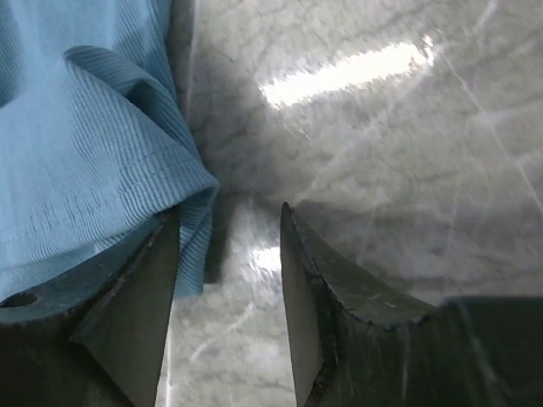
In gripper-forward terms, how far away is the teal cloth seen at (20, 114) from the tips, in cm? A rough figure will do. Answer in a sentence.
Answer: The forward distance from the fingertips along the gripper's pointing direction to the teal cloth seen at (20, 114) is 4cm.
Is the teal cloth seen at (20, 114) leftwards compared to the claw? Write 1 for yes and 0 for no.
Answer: 1
